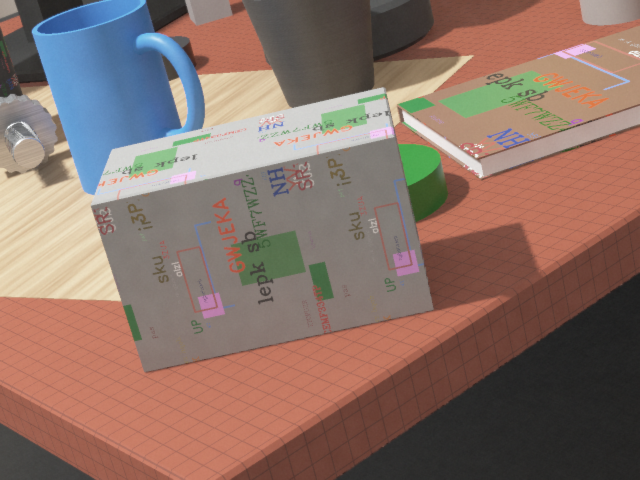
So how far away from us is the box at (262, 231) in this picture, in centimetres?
56.0 cm.
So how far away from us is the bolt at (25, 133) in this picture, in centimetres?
84.5 cm.
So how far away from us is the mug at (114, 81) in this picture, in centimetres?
77.7 cm.
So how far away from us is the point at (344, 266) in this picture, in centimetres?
56.6 cm.
